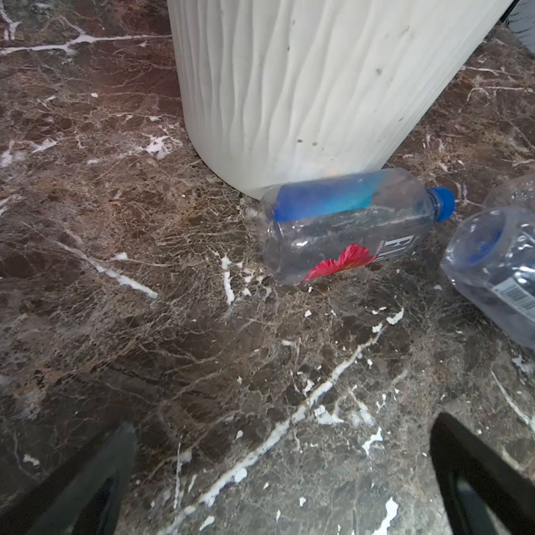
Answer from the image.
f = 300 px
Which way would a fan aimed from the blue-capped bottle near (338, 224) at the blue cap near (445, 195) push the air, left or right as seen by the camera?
Right
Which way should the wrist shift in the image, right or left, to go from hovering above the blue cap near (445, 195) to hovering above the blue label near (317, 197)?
Left
